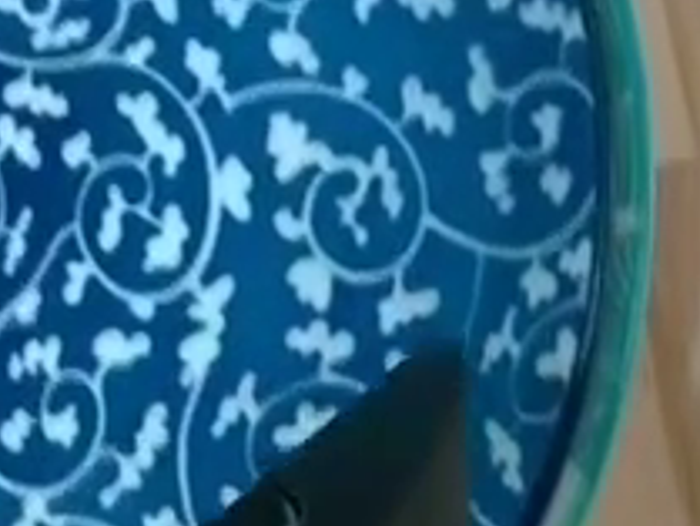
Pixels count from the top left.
- pixel column 443, row 18 vs pixel column 21, row 98 farther: pixel column 21, row 98
- pixel column 584, row 72 camera range: 131 mm
- measured depth of pixel column 216, row 122: 163 mm
- range to pixel column 343, row 229: 153 mm
- depth at pixel column 594, row 125: 130 mm
- depth to pixel column 289, row 1: 161 mm
